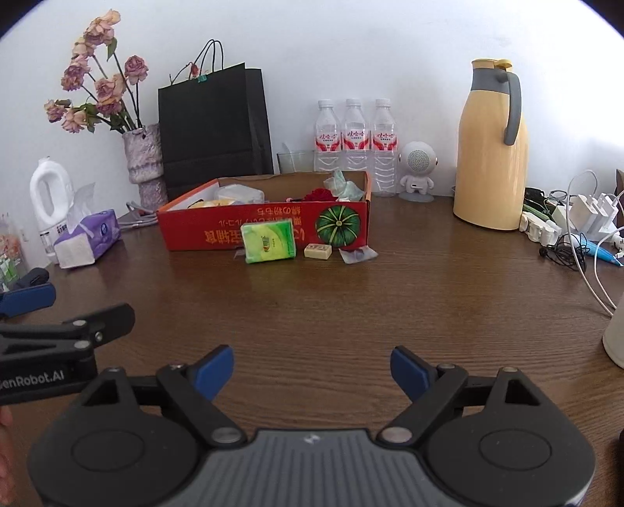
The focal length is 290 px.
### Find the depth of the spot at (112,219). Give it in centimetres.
50 centimetres

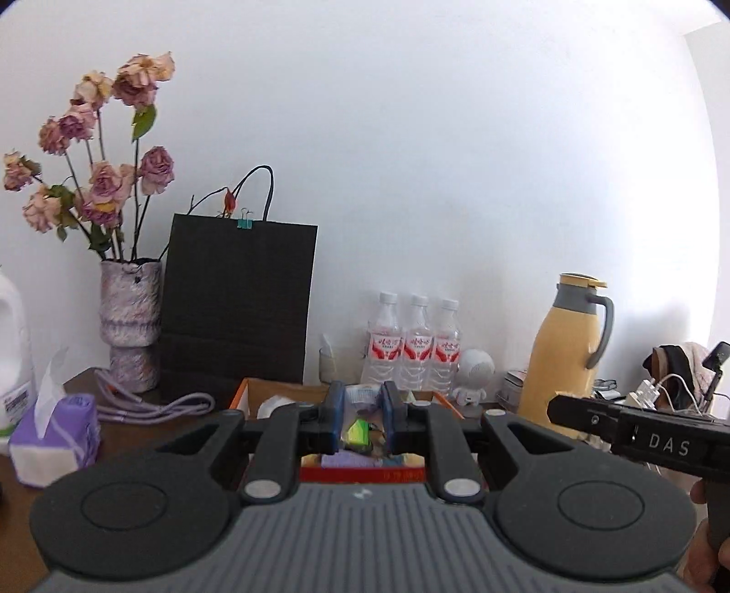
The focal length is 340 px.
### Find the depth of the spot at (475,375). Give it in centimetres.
64 centimetres

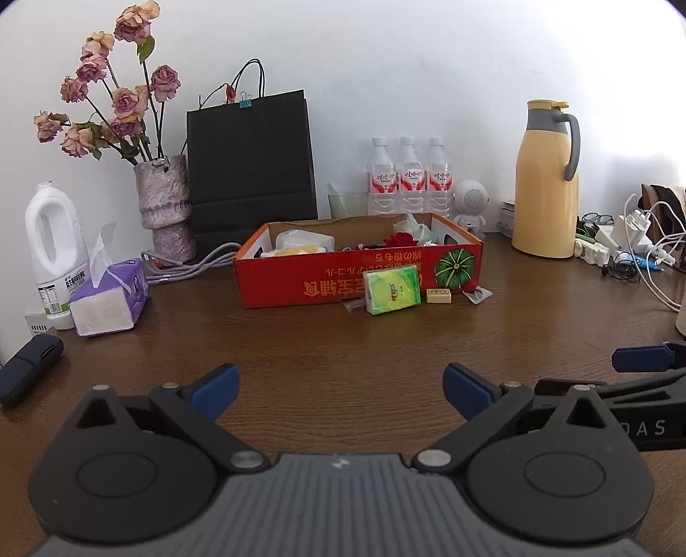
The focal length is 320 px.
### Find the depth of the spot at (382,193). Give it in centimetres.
65 centimetres

